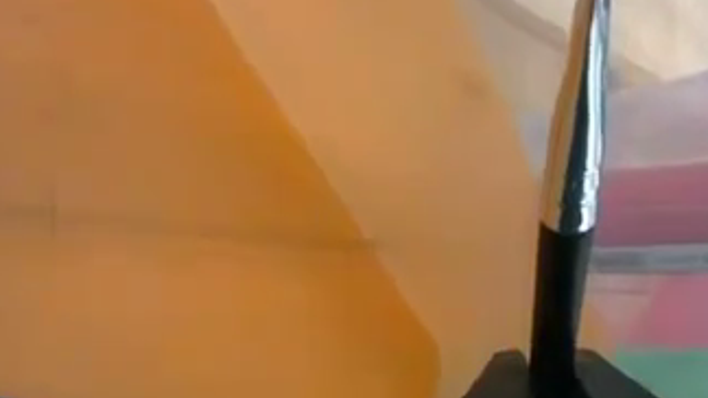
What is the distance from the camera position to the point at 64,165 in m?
0.175

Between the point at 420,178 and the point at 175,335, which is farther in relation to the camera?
the point at 420,178

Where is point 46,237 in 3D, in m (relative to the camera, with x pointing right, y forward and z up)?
(-0.067, 0.171, -0.009)

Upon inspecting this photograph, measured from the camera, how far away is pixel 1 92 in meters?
0.168

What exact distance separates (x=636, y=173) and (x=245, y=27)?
0.136 metres

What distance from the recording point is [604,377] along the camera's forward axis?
88mm

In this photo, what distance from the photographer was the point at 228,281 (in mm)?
203

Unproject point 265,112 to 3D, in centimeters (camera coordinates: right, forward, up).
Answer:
(-2.5, 21.8, 2.5)

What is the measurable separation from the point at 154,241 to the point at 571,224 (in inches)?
5.02

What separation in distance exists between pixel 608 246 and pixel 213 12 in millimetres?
147

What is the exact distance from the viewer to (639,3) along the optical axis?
1.445ft

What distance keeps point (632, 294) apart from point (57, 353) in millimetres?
171

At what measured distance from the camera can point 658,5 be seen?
0.468 metres

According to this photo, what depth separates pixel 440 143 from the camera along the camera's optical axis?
27.9 centimetres

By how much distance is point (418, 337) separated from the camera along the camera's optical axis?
0.259 m

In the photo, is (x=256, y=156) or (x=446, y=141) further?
(x=446, y=141)

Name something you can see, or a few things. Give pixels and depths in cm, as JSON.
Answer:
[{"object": "dark-handled paintbrush", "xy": [584, 138], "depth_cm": 8.5}]

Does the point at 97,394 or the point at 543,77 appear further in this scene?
the point at 543,77
